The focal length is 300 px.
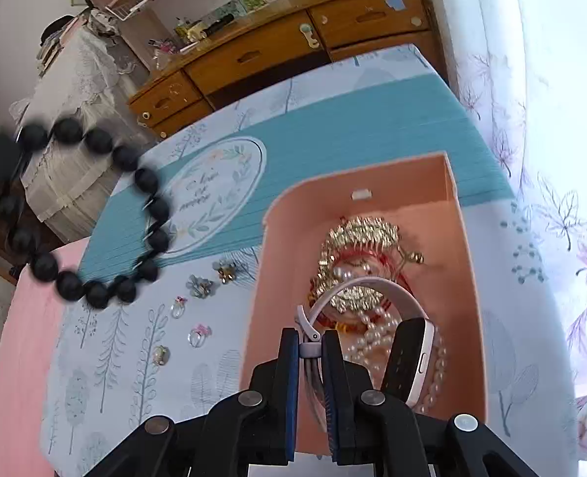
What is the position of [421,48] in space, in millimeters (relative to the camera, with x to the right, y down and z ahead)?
(387, -609, 747)

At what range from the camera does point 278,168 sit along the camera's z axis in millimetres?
335

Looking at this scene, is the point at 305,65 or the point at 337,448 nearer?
the point at 337,448

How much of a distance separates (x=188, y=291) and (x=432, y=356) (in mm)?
233

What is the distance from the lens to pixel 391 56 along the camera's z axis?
0.398m

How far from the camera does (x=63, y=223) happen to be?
1736 mm

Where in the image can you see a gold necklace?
(357, 234)

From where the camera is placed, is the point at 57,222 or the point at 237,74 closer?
the point at 237,74

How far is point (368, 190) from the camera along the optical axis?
0.217m

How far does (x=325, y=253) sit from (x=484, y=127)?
633 millimetres

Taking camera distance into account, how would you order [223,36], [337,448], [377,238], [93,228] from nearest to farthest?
[337,448] < [377,238] < [223,36] < [93,228]

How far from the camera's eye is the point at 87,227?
5.563 ft

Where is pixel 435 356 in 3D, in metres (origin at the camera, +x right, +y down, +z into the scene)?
(0.082, 0.067, 0.151)

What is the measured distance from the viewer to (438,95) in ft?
0.966

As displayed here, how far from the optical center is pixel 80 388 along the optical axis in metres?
0.293

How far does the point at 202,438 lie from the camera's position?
0.057 metres

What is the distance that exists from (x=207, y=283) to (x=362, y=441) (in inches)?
9.47

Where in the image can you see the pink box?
[465,273]

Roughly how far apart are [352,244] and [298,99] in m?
0.306
